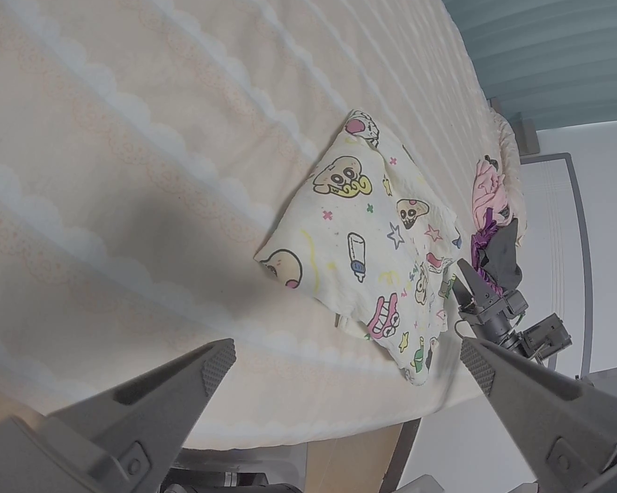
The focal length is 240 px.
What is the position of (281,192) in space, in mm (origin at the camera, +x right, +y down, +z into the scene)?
(-22, -41, 185)

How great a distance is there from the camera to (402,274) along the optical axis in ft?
0.71

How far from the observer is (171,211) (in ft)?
0.45

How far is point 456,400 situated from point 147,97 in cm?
78.3

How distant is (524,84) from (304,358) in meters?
1.93

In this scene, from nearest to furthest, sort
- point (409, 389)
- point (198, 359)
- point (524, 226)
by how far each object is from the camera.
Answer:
1. point (198, 359)
2. point (409, 389)
3. point (524, 226)

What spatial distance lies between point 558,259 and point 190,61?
5.170 ft

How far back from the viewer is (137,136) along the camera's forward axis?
120mm

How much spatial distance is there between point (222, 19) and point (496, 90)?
186.6cm

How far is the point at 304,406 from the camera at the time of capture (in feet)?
0.65

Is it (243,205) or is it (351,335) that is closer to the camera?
(243,205)

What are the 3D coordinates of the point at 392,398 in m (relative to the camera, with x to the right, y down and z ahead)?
(0.107, 0.211, 0.290)

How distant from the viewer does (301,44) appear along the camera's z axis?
191 mm

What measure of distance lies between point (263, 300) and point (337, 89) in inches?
8.60

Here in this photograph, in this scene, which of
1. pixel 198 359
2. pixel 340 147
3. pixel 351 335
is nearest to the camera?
pixel 198 359

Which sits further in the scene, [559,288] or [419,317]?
[559,288]

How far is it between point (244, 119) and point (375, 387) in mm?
307

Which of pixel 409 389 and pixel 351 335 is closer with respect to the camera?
pixel 351 335

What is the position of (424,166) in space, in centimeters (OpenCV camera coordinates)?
(18.7, -13.1, 35.3)

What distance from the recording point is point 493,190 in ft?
1.83

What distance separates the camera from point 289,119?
188 millimetres

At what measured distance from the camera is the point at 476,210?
0.55m

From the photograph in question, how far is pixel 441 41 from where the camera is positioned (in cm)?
50.1
